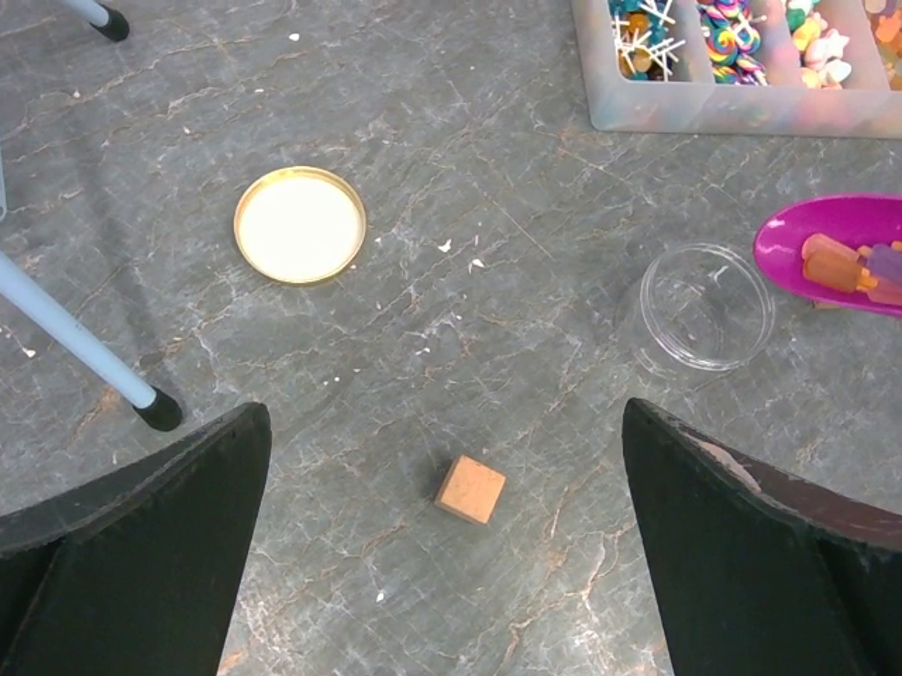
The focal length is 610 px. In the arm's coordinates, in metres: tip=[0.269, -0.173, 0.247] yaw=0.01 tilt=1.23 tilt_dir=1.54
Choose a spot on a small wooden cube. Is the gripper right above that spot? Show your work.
Small wooden cube: pixel (474, 485)
Going straight down, the gripper lands at: (403, 501)
Error right in the picture ≈ 0.039 m
Error up in the picture ≈ 0.007 m
Picture right, in the arm's axes = (cos(yaw), sin(yaw)) = (cos(0.01), sin(0.01)) = (1.000, 0.010)
Picture up, in the arm's axes = (-sin(yaw), cos(yaw)) = (-0.010, 1.000)
Move = error right · picture right + error up · picture up = 0.039 · (1.000, 0.010) + 0.007 · (-0.010, 1.000) = (0.039, 0.007) m
Target = tip + move = (0.269, -0.173) + (0.039, 0.007) = (0.308, -0.166) m
Length of the move = √(0.039² + 0.007²) = 0.040 m
Lined up (within 0.02 m)? 0.040 ≥ 0.02, so no
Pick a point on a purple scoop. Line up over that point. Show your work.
Purple scoop: pixel (859, 218)
Going straight down, the gripper lands at: (403, 501)
Error right in the picture ≈ 0.219 m
Error up in the picture ≈ 0.125 m
Picture right, in the arm's axes = (cos(yaw), sin(yaw)) = (cos(0.01), sin(0.01)) = (1.000, 0.010)
Picture up, in the arm's axes = (-sin(yaw), cos(yaw)) = (-0.010, 1.000)
Move = error right · picture right + error up · picture up = 0.219 · (1.000, 0.010) + 0.125 · (-0.010, 1.000) = (0.218, 0.127) m
Target = tip + move = (0.269, -0.173) + (0.218, 0.127) = (0.487, -0.046) m
Length of the move = √(0.218² + 0.127²) = 0.252 m
Already lined up (within 0.02 m)? 0.252 ≥ 0.02, so no
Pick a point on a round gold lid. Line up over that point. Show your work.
Round gold lid: pixel (299, 211)
Going straight down, the gripper lands at: (403, 501)
Error right in the picture ≈ -0.074 m
Error up in the picture ≈ 0.189 m
Picture right, in the arm's axes = (cos(yaw), sin(yaw)) = (cos(0.01), sin(0.01)) = (1.000, 0.010)
Picture up, in the arm's axes = (-sin(yaw), cos(yaw)) = (-0.010, 1.000)
Move = error right · picture right + error up · picture up = -0.074 · (1.000, 0.010) + 0.189 · (-0.010, 1.000) = (-0.076, 0.188) m
Target = tip + move = (0.269, -0.173) + (-0.076, 0.188) = (0.193, 0.015) m
Length of the move = √((-0.076)² + 0.188²) = 0.203 m
Already lined up (within 0.02 m)? 0.203 ≥ 0.02, so no
